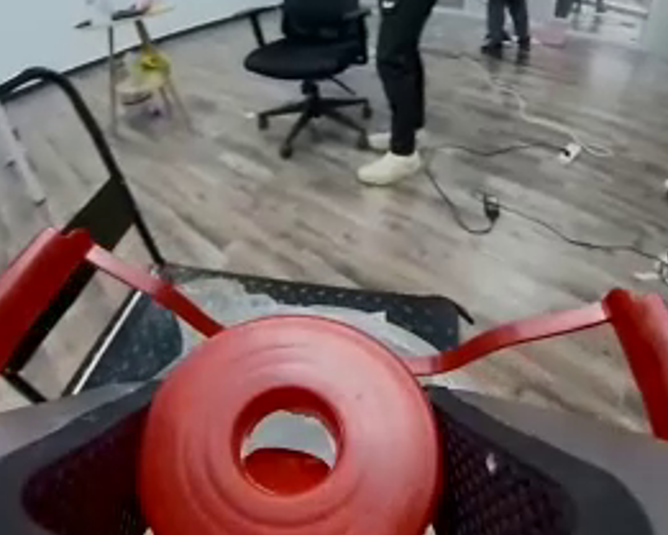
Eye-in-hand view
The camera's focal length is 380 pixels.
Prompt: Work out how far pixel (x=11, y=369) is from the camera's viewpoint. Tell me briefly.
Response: 0.57 m from the camera.

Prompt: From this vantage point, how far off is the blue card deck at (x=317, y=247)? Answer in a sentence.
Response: The camera can't see the blue card deck from here.

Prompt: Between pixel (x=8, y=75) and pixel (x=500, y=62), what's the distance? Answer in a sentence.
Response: My estimate is 4.54 m.

